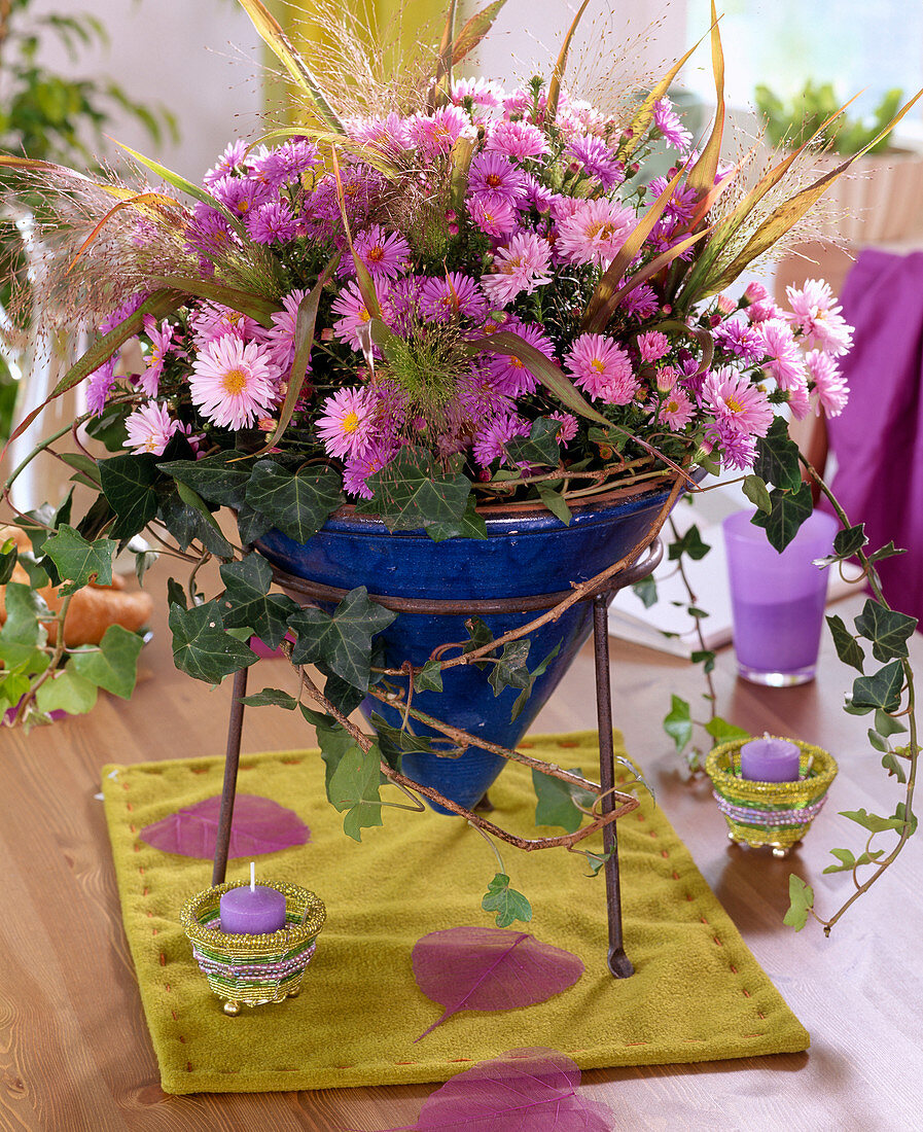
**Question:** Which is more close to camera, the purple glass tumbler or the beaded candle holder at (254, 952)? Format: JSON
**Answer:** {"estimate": "beaded candle holder"}

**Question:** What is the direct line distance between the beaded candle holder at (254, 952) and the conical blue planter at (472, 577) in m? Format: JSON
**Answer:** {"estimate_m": 0.211}

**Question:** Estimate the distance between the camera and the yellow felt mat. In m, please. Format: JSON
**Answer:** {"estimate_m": 0.982}

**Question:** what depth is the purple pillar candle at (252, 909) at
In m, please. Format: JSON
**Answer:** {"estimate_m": 0.883}

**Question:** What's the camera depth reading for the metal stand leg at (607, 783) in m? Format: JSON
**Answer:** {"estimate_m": 0.895}

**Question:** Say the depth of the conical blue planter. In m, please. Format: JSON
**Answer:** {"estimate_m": 0.847}

